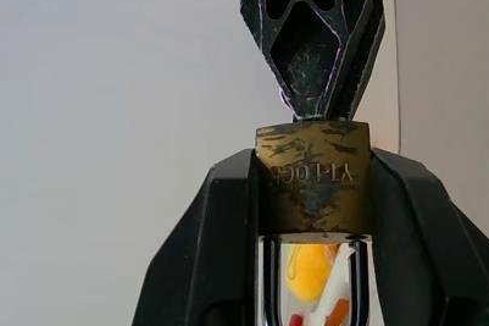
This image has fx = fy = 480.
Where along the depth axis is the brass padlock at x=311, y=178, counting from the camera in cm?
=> 9
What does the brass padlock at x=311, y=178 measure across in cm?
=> 2
